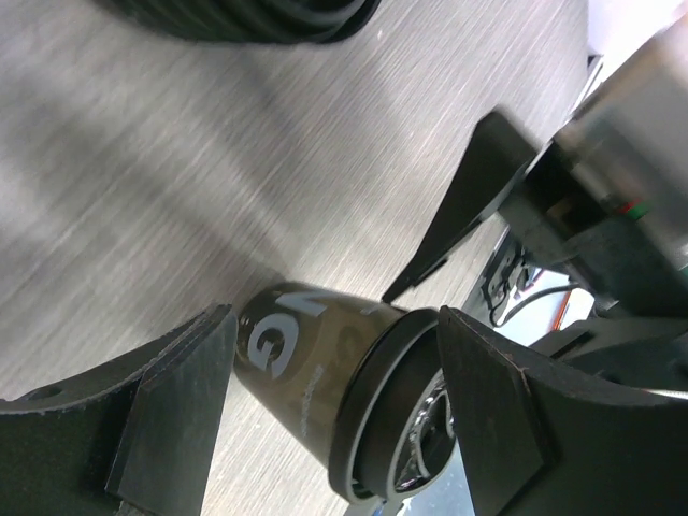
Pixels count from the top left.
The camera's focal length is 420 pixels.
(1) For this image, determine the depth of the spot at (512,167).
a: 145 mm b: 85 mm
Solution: a
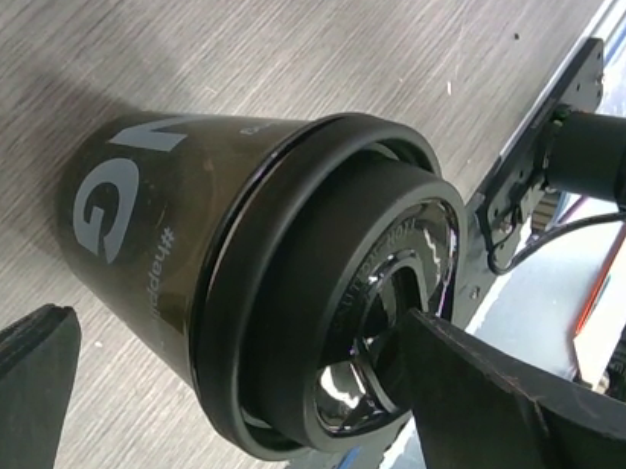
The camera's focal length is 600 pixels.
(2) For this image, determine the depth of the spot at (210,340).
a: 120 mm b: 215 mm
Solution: a
